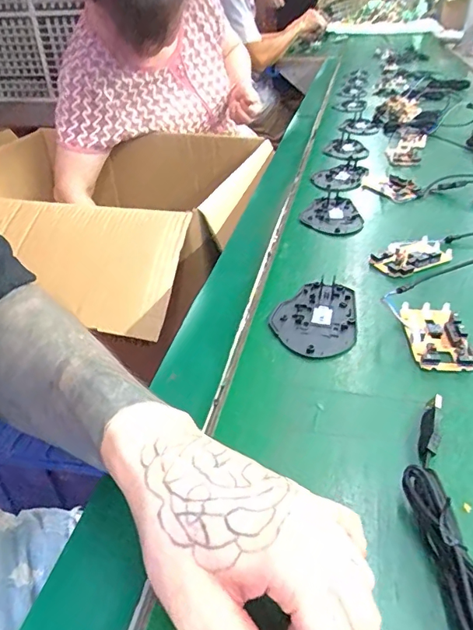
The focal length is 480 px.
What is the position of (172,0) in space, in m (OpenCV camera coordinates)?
(-0.108, -0.527, 0.800)

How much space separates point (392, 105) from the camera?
1047 millimetres

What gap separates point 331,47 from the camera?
2.556 m

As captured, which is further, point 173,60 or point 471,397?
point 173,60

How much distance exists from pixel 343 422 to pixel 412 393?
59mm

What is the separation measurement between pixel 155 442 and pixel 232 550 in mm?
61

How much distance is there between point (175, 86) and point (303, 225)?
597 millimetres

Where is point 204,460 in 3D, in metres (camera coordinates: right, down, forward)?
(-0.014, 0.065, 0.214)

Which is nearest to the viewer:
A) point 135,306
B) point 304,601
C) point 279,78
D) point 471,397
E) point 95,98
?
point 304,601

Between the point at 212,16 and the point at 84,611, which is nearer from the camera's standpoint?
the point at 84,611

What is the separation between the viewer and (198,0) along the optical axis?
3.426 feet

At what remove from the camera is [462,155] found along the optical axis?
0.798 m

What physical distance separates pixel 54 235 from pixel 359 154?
0.513 metres

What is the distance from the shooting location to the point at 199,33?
104.9 cm

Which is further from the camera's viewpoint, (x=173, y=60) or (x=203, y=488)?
(x=173, y=60)

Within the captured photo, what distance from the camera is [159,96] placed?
3.265 feet

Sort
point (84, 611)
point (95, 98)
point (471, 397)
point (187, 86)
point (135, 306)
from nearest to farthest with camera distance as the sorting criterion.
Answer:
point (84, 611)
point (471, 397)
point (135, 306)
point (95, 98)
point (187, 86)

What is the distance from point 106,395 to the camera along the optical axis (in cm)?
24.6

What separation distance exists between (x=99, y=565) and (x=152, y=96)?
94.5cm

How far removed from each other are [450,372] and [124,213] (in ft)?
1.516

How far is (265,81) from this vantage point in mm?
2265

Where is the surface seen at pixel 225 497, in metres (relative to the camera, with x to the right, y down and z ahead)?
(-0.005, 0.075, 0.196)

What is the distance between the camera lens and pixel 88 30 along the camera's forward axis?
93.1 centimetres
